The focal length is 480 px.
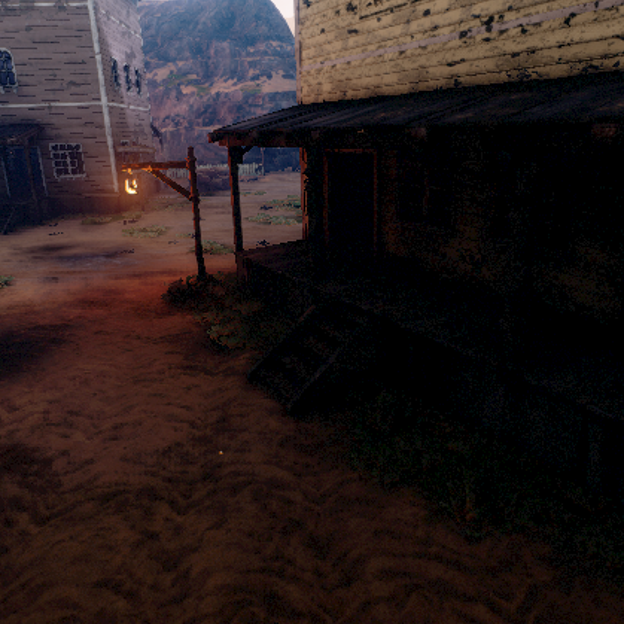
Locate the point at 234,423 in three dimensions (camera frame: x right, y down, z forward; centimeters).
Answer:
(-104, 144, 652)

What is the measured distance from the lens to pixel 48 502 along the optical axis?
5.28 m

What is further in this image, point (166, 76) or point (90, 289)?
point (166, 76)

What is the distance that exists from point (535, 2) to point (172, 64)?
5370cm

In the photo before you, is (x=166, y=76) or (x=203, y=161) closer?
(x=203, y=161)

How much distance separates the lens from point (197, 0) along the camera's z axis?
58.6 meters

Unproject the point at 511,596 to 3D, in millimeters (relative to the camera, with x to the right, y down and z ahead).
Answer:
(1621, 2281, 4173)

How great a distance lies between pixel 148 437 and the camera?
20.6 feet

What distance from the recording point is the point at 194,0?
59248 mm

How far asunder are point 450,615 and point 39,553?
12.1 ft

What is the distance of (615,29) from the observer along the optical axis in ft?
17.6

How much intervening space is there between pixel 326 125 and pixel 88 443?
530 cm

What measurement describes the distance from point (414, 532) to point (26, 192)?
2545 cm

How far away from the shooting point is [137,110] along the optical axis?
25.2m

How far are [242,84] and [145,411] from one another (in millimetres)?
45696

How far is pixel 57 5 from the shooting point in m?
18.7

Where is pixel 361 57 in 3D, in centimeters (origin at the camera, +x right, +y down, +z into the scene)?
(95, -498, 880)

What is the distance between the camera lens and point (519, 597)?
413 centimetres

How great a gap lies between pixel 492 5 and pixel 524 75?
1.18m

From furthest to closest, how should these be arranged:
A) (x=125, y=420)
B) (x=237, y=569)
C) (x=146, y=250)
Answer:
(x=146, y=250)
(x=125, y=420)
(x=237, y=569)

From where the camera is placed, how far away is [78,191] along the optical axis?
21627 mm

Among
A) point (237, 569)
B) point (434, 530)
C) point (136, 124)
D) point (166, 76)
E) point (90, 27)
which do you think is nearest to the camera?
point (237, 569)
